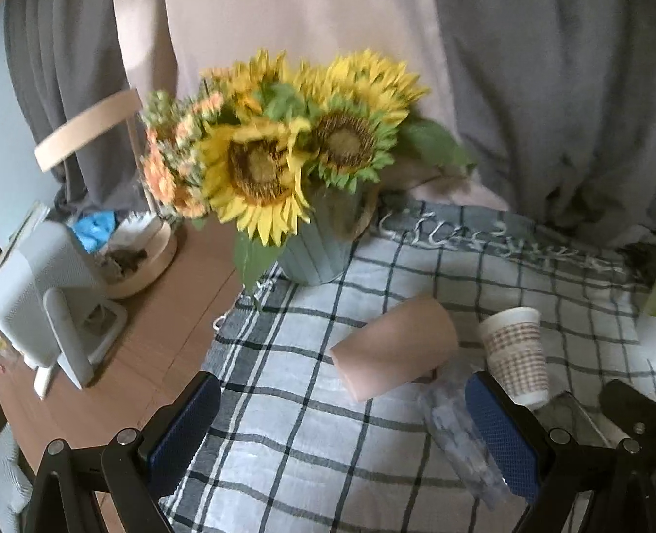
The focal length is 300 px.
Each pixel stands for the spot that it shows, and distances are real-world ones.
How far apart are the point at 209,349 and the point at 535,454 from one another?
340 mm

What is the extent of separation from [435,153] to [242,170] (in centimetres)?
20.6

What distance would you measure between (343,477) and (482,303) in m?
0.260

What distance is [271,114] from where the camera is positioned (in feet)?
0.586

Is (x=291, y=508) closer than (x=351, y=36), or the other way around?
(x=291, y=508)

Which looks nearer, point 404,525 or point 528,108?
point 404,525

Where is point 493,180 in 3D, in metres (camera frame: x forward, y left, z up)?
(0.420, -0.266, 0.145)

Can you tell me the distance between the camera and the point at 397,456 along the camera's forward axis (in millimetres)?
221

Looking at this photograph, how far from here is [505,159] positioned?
0.377 m

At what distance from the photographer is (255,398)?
0.276 m

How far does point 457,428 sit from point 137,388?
1.162 feet

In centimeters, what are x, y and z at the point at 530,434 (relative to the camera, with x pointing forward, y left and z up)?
(5.9, -5.7, -4.6)

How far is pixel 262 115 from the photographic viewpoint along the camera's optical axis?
7.26 inches

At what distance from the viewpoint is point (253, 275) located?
24.1 cm

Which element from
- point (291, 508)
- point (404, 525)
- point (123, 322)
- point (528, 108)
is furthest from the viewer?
point (123, 322)

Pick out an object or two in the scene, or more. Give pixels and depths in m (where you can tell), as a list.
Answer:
- pink cup (395,353): 0.240 m
- clear printed glass (458,440)
- patterned paper cup (516,353): 0.225 m
- lamp (161,262): 0.432 m

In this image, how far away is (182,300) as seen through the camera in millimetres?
393

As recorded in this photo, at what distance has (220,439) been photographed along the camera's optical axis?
0.801 ft
